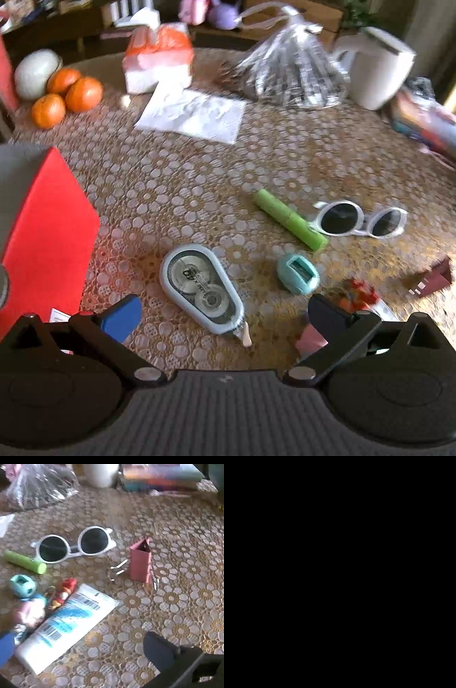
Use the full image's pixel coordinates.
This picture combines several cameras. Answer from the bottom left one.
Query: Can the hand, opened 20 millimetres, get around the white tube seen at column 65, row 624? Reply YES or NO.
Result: NO.
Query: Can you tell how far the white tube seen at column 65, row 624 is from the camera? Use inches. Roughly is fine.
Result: Around 8 inches.
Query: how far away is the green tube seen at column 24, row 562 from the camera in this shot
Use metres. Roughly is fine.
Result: Around 0.31 metres.
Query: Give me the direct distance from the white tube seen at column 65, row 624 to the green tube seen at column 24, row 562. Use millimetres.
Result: Around 138 millimetres.
